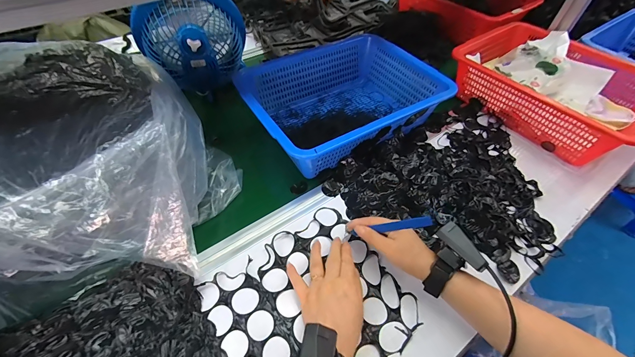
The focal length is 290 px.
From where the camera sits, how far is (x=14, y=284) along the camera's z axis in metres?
0.36

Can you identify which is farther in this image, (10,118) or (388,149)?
(388,149)

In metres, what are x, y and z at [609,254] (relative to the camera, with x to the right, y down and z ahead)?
(1.252, 0.326, 1.242)

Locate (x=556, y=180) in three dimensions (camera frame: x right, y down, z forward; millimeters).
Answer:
(479, 3, 579)

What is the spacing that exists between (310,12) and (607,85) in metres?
0.78

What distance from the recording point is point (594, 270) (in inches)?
46.35

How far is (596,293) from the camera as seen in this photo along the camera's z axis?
3.660 ft

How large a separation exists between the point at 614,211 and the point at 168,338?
1.77m

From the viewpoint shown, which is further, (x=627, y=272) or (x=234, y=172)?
(x=627, y=272)

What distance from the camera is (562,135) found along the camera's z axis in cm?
57.7

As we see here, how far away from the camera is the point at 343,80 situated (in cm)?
76.0

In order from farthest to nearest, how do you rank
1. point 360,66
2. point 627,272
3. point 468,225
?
point 627,272 → point 360,66 → point 468,225

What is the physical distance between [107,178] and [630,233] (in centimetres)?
189.8

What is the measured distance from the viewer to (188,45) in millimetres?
581

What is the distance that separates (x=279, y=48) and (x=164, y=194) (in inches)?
20.21

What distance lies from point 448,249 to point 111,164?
43.0 centimetres

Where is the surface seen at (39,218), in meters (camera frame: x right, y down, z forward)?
(-0.278, 0.040, 0.289)

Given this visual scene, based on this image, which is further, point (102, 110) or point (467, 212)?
point (467, 212)

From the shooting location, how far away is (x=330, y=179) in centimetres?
56.0

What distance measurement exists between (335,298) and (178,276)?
227 mm

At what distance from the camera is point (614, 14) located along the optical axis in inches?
39.86

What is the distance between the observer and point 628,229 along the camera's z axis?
1.28 metres

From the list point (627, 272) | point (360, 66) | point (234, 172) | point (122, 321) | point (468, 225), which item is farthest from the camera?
point (627, 272)
